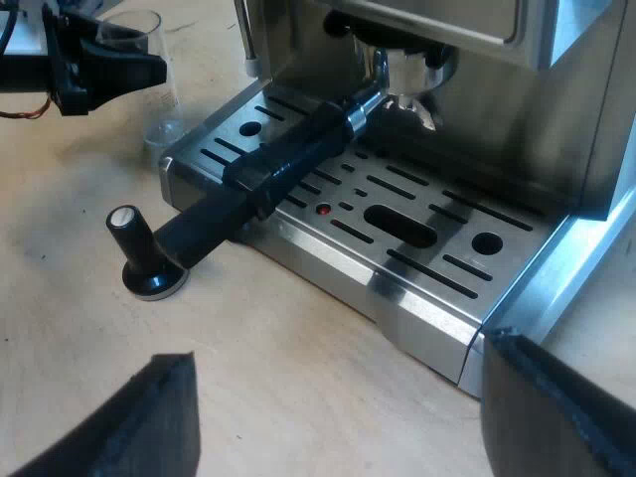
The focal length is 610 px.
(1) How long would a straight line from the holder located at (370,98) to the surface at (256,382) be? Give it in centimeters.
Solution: 20.2
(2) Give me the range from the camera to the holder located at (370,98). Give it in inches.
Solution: 13.1
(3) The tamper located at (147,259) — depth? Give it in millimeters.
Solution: 456
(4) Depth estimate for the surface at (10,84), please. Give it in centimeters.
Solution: 47.6
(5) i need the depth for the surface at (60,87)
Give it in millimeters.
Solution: 452
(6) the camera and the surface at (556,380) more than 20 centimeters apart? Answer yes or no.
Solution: no
